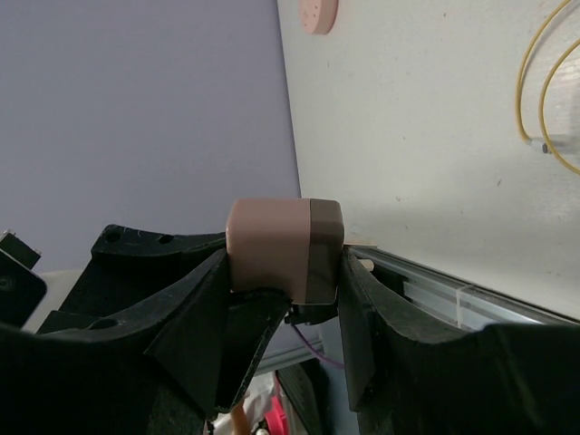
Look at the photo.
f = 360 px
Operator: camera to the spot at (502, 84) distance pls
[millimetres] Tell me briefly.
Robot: The depth of the spot at (502, 84) is 312 millimetres.
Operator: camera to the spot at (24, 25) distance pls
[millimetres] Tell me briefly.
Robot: The depth of the spot at (24, 25) is 656 millimetres.
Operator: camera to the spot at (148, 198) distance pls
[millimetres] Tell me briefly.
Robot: The depth of the spot at (148, 198) is 753 millimetres.
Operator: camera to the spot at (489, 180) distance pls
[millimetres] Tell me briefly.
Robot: The depth of the spot at (489, 180) is 342 millimetres.
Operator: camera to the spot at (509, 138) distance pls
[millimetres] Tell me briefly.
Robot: The depth of the spot at (509, 138) is 315 millimetres.
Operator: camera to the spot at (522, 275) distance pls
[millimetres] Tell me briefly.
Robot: The depth of the spot at (522, 275) is 325 millimetres.
